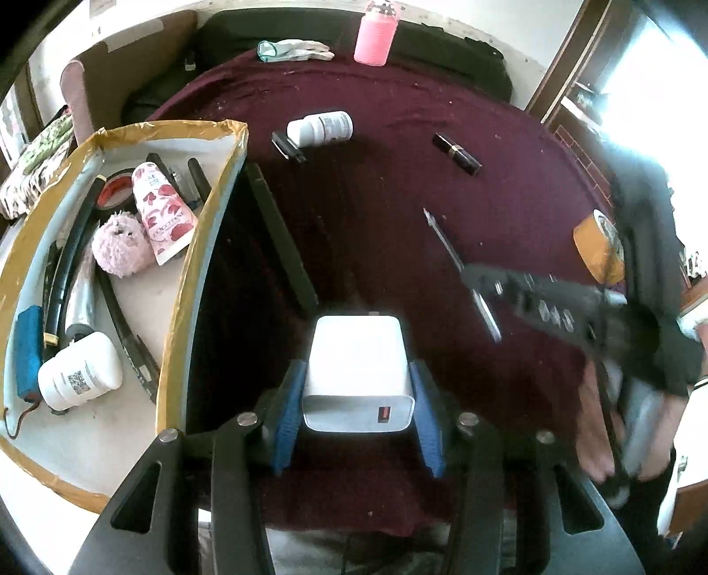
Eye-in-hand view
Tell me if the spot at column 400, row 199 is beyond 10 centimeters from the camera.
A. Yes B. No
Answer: A
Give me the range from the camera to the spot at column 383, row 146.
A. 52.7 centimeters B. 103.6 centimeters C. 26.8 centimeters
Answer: C
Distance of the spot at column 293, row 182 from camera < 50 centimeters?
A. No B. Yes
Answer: B
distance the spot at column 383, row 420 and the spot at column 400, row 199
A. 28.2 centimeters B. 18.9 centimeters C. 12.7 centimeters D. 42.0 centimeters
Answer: B
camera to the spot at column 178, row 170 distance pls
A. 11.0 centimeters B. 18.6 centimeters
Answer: B
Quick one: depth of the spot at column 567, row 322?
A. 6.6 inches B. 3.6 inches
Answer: B
